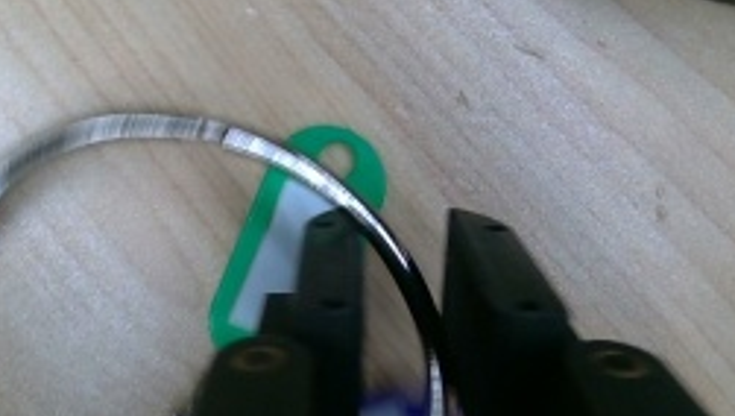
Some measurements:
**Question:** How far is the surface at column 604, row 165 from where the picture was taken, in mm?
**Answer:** 128 millimeters

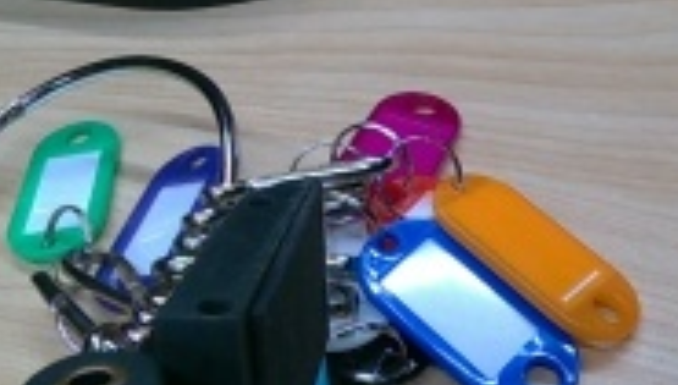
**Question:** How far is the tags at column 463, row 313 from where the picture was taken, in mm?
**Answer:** 146 millimeters

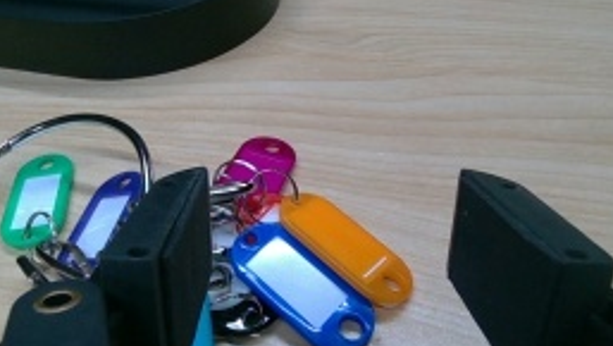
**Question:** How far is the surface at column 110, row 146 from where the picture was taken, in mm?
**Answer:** 210 millimeters

